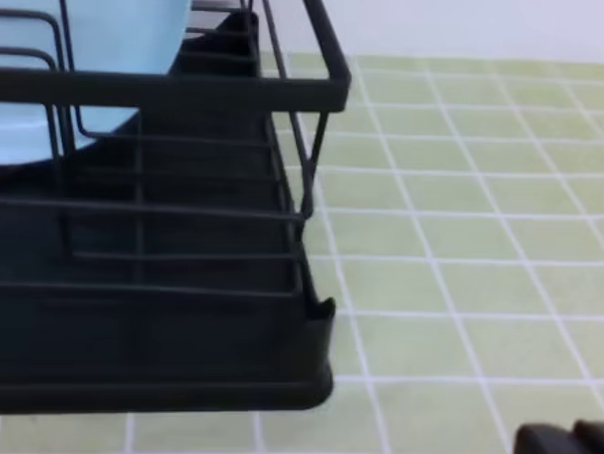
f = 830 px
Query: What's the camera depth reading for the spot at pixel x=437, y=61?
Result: It's about 579 millimeters away.
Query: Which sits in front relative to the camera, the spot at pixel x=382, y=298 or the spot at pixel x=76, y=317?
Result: The spot at pixel x=76, y=317, I think.
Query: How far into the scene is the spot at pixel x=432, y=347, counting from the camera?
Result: About 352 millimeters.
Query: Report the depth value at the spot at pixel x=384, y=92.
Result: Roughly 533 millimeters from the viewpoint.
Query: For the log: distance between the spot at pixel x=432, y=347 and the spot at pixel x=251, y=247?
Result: Just about 87 millimeters.
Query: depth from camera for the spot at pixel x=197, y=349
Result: It's 309 millimeters away.
